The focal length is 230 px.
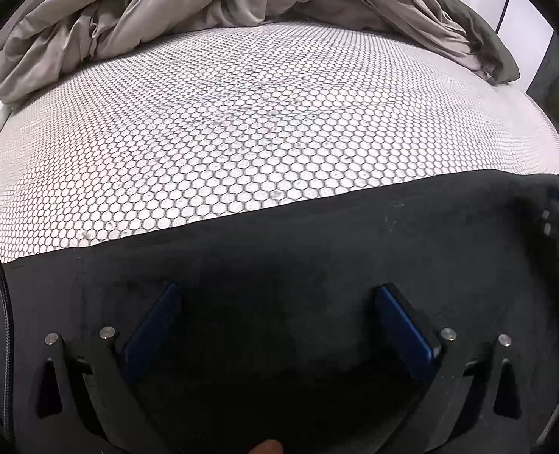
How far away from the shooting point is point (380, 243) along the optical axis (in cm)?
12.8

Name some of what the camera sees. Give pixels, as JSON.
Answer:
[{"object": "white honeycomb-patterned cover", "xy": [246, 129]}, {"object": "crumpled grey duvet", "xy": [208, 12]}]

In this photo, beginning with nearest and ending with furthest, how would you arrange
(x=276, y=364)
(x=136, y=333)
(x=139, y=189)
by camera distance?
1. (x=136, y=333)
2. (x=276, y=364)
3. (x=139, y=189)

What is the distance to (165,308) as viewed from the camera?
0.098m

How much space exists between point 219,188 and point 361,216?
0.288ft

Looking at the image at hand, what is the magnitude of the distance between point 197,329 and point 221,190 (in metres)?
0.083

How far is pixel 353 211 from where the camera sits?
0.135m

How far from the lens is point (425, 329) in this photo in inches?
2.75

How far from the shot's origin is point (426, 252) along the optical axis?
0.417ft

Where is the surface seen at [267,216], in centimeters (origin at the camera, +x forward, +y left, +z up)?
(13.1, 0.7, 0.6)

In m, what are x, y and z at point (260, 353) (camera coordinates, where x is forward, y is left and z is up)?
(0.101, 0.009, -0.061)

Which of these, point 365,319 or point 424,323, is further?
point 365,319

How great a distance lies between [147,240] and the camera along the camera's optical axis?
123 millimetres

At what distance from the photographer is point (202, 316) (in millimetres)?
108

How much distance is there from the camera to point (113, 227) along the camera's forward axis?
0.124 m

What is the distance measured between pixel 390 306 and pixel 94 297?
0.163 m

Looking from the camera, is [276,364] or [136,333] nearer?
[136,333]

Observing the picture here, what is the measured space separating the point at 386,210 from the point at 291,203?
0.199 ft
